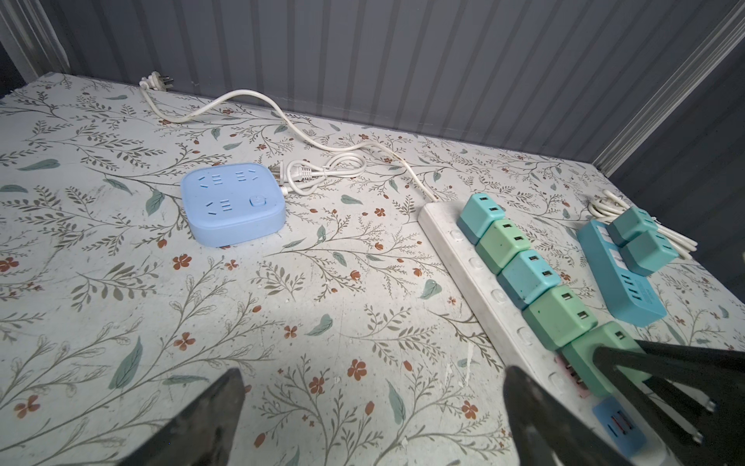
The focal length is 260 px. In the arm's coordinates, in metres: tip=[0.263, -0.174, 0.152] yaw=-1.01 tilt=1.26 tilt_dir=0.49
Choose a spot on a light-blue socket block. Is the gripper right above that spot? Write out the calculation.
Light-blue socket block: pixel (648, 253)
Where the gripper would land: (329, 451)
Gap right in the image ~ 0.393 m
Gap up in the image ~ 0.195 m
Image right, in the arm's axes = (cos(yaw), sin(yaw)) = (cos(-1.01), sin(-1.01)) = (0.532, -0.847)
Image up, in the arm's axes = (-sin(yaw), cos(yaw)) = (0.847, 0.532)
Move = gap right * image right + gap up * image up = 0.393 * (0.532, -0.847) + 0.195 * (0.847, 0.532) = (0.374, -0.229) m
New position = tip + move = (0.263, -0.174) + (0.374, -0.229) = (0.637, -0.403) m
Distance to move = sqrt(0.374**2 + (-0.229)**2) = 0.439 m
Lined up (within 0.02 m)? 0.439 >= 0.02, so no
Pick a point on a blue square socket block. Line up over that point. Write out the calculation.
Blue square socket block: pixel (632, 301)
Where the gripper would land: (329, 451)
Gap right in the image ~ 0.359 m
Gap up in the image ~ 0.142 m
Image right, in the arm's axes = (cos(yaw), sin(yaw)) = (cos(-1.01), sin(-1.01)) = (0.532, -0.847)
Image up, in the arm's axes = (-sin(yaw), cos(yaw)) = (0.847, 0.532)
Move = gap right * image right + gap up * image up = 0.359 * (0.532, -0.847) + 0.142 * (0.847, 0.532) = (0.311, -0.229) m
New position = tip + move = (0.263, -0.174) + (0.311, -0.229) = (0.574, -0.403) m
Distance to move = sqrt(0.311**2 + (-0.229)**2) = 0.386 m
Lined up to begin with (within 0.02 m)? 0.386 >= 0.02, so no
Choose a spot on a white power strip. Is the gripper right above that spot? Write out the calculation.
White power strip: pixel (518, 346)
Where the gripper would land: (329, 451)
Gap right in the image ~ 0.169 m
Gap up in the image ~ 0.074 m
Image right, in the arm's axes = (cos(yaw), sin(yaw)) = (cos(-1.01), sin(-1.01)) = (0.532, -0.847)
Image up, in the arm's axes = (-sin(yaw), cos(yaw)) = (0.847, 0.532)
Move = gap right * image right + gap up * image up = 0.169 * (0.532, -0.847) + 0.074 * (0.847, 0.532) = (0.153, -0.104) m
New position = tip + move = (0.263, -0.174) + (0.153, -0.104) = (0.416, -0.278) m
Distance to move = sqrt(0.153**2 + (-0.104)**2) = 0.185 m
Lined up (within 0.02 m)? 0.185 >= 0.02, so no
